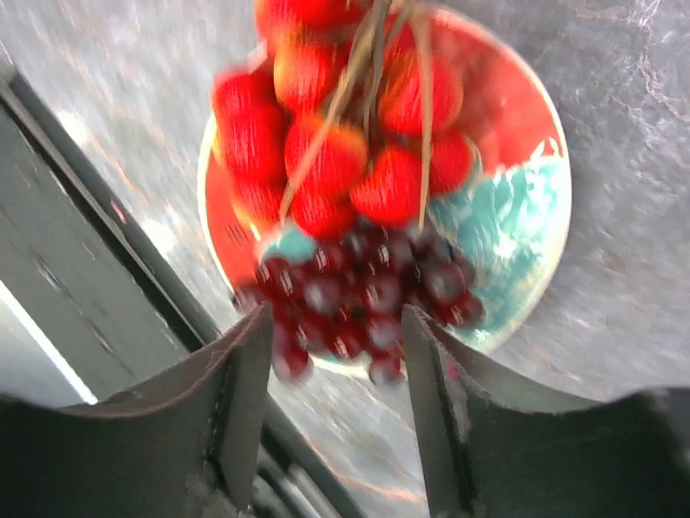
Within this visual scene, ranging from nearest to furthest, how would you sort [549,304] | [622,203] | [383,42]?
1. [383,42]
2. [622,203]
3. [549,304]

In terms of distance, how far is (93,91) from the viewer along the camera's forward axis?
302mm

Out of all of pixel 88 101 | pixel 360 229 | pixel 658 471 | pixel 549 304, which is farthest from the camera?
pixel 88 101

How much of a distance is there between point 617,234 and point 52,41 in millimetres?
399

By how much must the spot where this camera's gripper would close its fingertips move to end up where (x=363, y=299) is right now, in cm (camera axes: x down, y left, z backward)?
(-0.2, -1.2, -5.4)

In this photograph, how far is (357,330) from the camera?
8.25 inches

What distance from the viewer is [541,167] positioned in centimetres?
22.2

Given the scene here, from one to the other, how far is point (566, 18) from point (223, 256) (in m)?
0.241

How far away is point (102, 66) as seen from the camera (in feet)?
0.967

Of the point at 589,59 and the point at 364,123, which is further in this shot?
the point at 589,59

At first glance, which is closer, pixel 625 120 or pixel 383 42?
pixel 383 42

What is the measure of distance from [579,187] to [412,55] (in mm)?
128

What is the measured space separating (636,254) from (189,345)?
1.054 feet

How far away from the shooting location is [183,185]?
0.994 ft

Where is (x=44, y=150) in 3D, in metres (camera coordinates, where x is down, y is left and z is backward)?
(-0.086, 0.235, -0.329)

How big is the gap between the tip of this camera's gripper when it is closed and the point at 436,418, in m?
0.062

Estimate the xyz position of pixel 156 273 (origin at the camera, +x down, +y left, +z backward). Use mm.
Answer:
(11, 148, -335)

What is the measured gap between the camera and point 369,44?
0.178 m

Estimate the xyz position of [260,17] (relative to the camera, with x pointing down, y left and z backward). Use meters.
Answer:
(-0.117, 0.040, -0.202)

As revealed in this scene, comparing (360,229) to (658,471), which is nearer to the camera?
(658,471)

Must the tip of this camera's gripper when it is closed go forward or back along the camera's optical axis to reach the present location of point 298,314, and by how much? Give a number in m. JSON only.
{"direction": "forward", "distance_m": 0.059}

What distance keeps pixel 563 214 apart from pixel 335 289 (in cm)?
12.7

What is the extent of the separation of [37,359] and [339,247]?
1.120 feet

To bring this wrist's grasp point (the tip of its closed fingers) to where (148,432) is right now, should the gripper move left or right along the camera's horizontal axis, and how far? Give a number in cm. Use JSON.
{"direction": "left", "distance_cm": 2.2}

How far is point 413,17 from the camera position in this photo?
0.642 feet

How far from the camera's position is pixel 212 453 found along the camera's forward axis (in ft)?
0.250

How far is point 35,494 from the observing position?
0.123 feet
